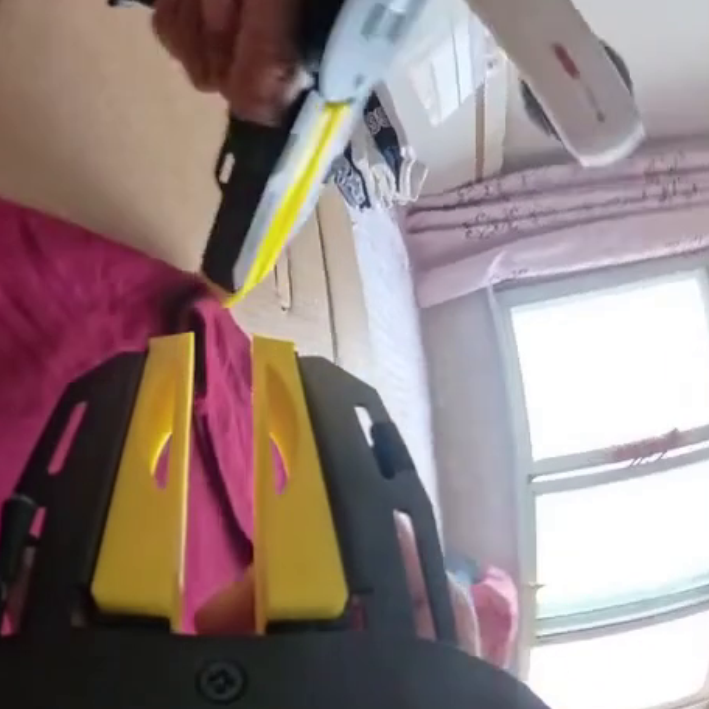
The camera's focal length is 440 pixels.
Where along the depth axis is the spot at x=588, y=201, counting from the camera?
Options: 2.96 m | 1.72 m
2.96 m

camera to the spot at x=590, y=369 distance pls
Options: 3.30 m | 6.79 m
3.30 m

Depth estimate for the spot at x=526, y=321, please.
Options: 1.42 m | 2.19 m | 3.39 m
3.39 m

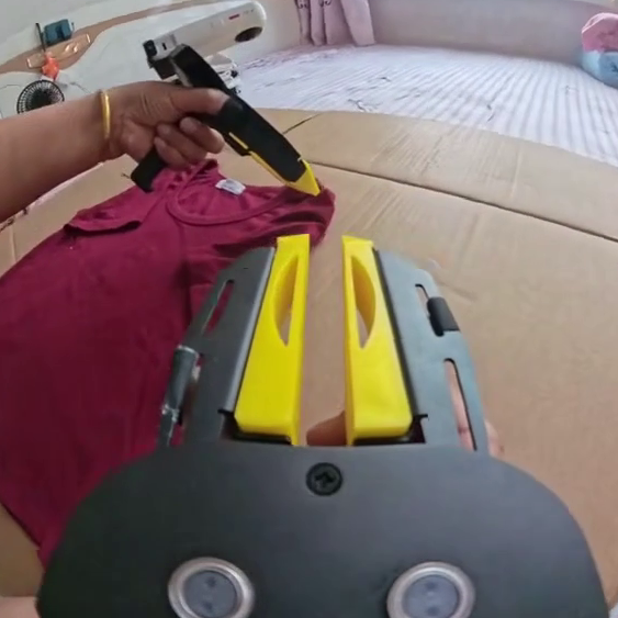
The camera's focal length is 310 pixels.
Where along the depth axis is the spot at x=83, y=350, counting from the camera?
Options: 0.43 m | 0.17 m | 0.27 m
0.43 m

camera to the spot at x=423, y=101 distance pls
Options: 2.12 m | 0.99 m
0.99 m

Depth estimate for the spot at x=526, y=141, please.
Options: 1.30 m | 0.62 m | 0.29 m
0.62 m

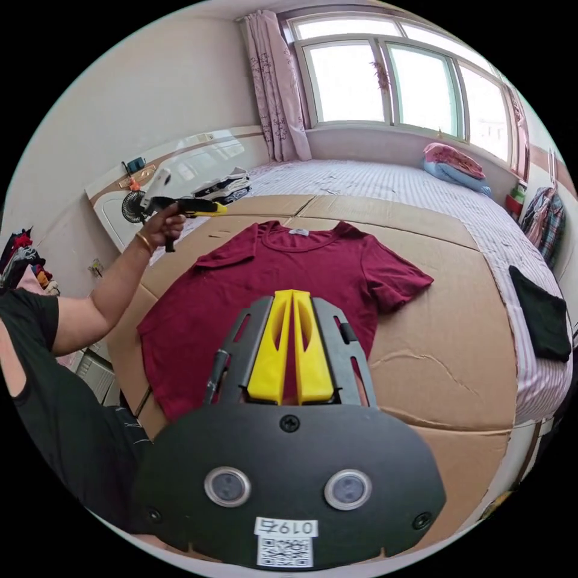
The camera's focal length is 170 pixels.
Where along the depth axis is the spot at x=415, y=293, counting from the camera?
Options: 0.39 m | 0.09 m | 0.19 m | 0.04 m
0.39 m

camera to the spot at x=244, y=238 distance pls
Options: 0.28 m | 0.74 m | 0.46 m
0.74 m

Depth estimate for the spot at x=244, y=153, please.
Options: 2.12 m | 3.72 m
2.12 m

